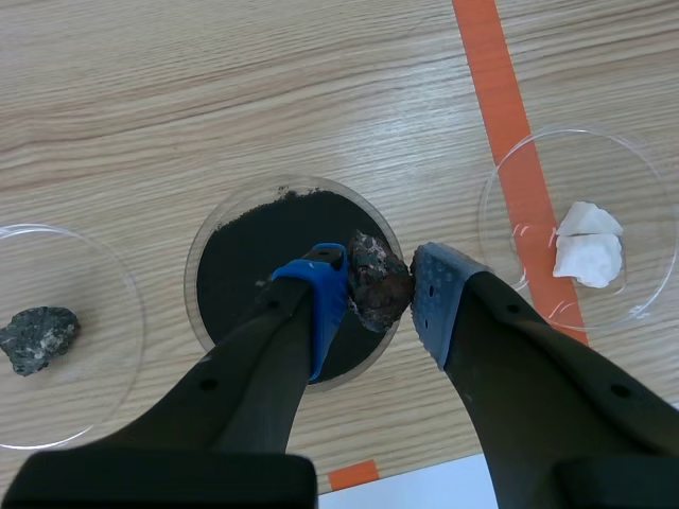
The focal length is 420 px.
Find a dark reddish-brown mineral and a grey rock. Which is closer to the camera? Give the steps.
Dark reddish-brown mineral: pixel (379, 281), depth ≈ 13.9 cm
Grey rock: pixel (38, 337), depth ≈ 16.2 cm
Compare the depths: 13.9 < 16.2
Closer to the camera: dark reddish-brown mineral
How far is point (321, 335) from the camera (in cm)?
12.4
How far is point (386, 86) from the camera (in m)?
0.199
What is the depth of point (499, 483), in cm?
10.0
